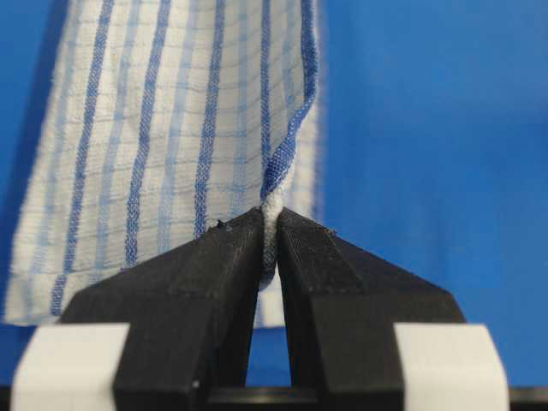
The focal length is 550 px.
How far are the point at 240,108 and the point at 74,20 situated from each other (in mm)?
92

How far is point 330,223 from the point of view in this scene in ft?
0.899

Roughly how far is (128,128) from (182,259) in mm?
157

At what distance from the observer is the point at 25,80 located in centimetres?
25.4

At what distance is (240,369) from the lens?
126 millimetres

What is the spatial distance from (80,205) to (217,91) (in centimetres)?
8.4

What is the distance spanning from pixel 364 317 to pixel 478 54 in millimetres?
310

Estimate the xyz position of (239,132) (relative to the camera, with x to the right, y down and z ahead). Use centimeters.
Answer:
(-1.2, -3.2, 25.1)

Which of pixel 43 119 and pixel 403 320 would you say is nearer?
pixel 403 320

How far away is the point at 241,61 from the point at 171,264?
17.7 cm

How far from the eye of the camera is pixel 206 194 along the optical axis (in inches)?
9.57

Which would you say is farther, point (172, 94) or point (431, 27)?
point (431, 27)

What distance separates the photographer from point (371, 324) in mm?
78

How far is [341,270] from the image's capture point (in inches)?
4.07

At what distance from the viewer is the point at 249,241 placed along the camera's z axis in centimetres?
12.5

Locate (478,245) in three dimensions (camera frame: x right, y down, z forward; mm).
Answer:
(115, 23, 292)

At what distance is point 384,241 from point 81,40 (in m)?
0.179

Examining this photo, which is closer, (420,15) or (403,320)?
(403,320)

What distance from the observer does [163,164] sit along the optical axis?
24.7 cm

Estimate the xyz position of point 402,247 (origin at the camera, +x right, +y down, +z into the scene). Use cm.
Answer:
(7.1, 2.3, 28.0)

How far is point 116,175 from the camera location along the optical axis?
0.241 meters

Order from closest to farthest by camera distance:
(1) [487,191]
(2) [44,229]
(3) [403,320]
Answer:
(3) [403,320] < (2) [44,229] < (1) [487,191]

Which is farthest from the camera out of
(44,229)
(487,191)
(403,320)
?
(487,191)
